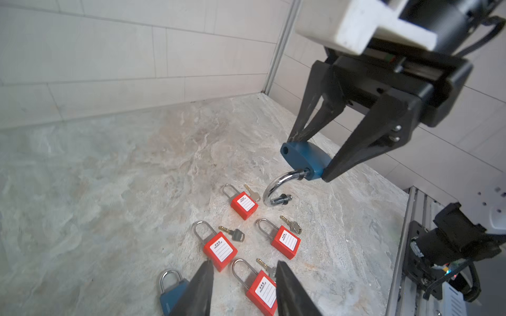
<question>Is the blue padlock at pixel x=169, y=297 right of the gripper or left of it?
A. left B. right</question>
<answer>A. left</answer>
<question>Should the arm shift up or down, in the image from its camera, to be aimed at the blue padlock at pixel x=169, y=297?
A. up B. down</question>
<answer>B. down</answer>
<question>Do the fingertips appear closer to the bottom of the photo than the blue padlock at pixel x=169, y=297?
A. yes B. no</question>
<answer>B. no</answer>
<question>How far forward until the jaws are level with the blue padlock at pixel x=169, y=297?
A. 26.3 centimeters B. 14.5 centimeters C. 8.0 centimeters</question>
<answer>C. 8.0 centimeters</answer>
